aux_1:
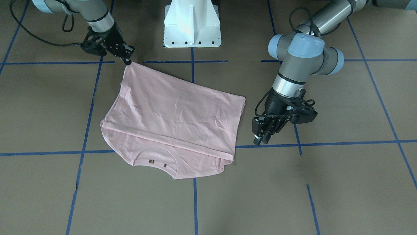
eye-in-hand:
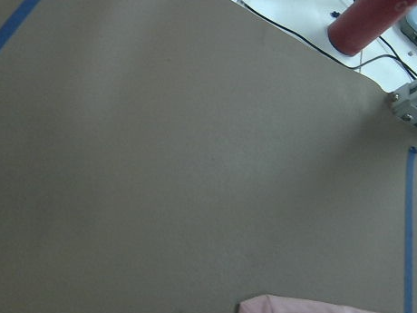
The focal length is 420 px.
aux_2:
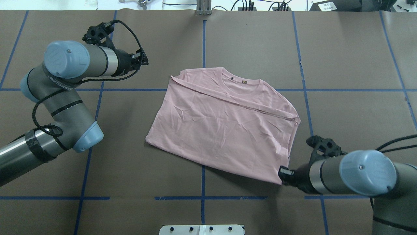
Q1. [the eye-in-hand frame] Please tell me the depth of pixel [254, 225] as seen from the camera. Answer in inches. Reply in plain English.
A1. From where the picture was taken, pixel [254, 225] is about 13.3 in away.

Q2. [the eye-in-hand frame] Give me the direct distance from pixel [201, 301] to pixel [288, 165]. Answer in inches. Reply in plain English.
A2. The estimated distance from pixel [288, 165] to pixel [201, 301] is 5.8 in.

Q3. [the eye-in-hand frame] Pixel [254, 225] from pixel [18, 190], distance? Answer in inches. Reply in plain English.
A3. The vector from pixel [254, 225] to pixel [18, 190] has a length of 7.0 in.

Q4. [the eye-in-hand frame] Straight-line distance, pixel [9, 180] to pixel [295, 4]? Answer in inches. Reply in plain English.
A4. Measured point to point, pixel [9, 180] and pixel [295, 4] are 21.3 in apart.

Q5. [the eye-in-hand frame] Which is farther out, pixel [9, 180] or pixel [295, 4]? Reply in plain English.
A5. In terms of distance to the camera, between pixel [9, 180] and pixel [295, 4] the larger belongs to pixel [295, 4].

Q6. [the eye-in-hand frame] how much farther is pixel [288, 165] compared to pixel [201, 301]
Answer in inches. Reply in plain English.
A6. The depth gap between pixel [201, 301] and the farther pixel [288, 165] is 3.5 in.

